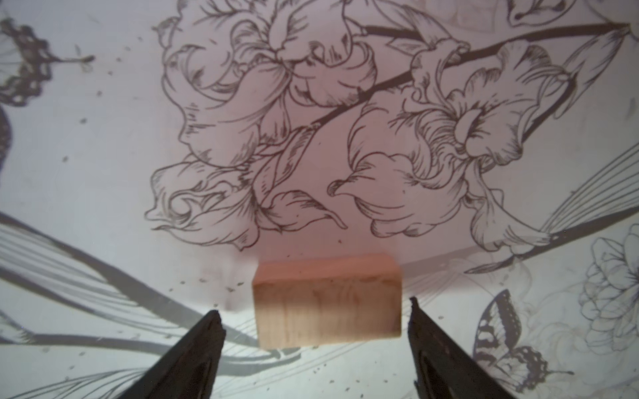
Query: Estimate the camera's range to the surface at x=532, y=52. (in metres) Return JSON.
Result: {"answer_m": 0.092}
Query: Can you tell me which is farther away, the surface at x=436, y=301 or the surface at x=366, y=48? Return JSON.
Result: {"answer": "surface at x=436, y=301"}
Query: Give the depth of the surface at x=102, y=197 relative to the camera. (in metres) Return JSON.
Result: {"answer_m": 0.092}
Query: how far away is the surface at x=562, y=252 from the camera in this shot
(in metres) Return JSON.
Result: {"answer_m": 0.110}
